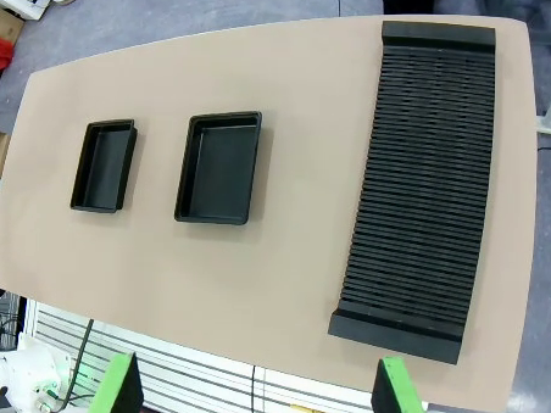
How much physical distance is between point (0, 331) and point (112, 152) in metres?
1.724

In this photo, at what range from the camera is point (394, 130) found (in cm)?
61.6

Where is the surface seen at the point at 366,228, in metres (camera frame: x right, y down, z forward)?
(0.128, 0.030, 0.604)

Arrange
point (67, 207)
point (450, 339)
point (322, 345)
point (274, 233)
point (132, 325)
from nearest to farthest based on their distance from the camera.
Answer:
point (450, 339), point (322, 345), point (274, 233), point (132, 325), point (67, 207)

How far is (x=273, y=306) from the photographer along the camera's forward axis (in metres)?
0.655

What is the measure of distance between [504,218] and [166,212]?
22.05 inches

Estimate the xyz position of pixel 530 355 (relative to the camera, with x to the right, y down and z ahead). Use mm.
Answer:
(863, 474, 1221)

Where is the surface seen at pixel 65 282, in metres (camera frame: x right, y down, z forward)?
(-0.447, 0.155, 0.840)

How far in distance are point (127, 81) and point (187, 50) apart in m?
0.157

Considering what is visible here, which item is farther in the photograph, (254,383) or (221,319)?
(254,383)

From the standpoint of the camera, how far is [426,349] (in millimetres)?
510

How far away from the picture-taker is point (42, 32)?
2596 mm

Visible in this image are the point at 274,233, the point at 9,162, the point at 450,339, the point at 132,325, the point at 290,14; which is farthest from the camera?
the point at 290,14

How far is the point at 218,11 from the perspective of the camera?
6.480ft

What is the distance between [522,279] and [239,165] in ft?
1.566

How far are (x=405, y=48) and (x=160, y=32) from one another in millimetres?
1796

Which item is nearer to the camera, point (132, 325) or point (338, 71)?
point (338, 71)

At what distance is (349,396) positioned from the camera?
700 millimetres

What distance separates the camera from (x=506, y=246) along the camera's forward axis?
21.21 inches

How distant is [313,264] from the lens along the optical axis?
0.645 m

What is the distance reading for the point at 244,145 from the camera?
0.733m

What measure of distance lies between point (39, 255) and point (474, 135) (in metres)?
0.906

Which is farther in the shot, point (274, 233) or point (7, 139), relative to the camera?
point (7, 139)
